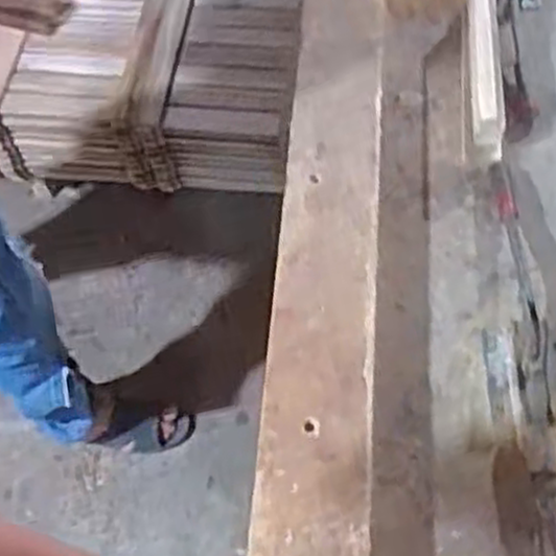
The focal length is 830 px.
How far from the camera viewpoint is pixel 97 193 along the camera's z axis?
1775 millimetres

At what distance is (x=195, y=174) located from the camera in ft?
5.407

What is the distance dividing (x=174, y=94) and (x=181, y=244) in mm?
364

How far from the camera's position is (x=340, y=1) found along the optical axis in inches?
37.91

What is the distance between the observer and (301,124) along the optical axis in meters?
0.863

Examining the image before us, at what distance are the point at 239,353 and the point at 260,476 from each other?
89.1cm

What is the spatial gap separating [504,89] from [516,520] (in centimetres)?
46.0

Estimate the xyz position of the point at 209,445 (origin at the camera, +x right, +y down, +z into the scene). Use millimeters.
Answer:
(-123, 301, 1516)

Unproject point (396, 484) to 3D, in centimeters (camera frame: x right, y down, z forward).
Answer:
(10.2, 17.7, 72.2)

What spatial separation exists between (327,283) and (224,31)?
3.375ft

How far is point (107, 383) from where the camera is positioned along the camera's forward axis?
63.40 inches

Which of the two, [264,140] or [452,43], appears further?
[264,140]

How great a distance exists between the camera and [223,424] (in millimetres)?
1529

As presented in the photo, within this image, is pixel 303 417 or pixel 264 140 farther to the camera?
pixel 264 140

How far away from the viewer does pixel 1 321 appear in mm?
1104

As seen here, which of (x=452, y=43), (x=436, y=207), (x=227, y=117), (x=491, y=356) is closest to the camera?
(x=491, y=356)

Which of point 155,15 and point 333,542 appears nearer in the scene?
point 333,542

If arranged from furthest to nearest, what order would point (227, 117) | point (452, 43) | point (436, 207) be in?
point (227, 117) > point (452, 43) > point (436, 207)

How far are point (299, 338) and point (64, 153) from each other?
3.446 feet

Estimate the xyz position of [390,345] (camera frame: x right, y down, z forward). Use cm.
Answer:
(10.7, 6.4, 79.2)

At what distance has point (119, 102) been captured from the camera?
4.928ft

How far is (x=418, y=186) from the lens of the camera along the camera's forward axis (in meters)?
0.879

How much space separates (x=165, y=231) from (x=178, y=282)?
0.150 m
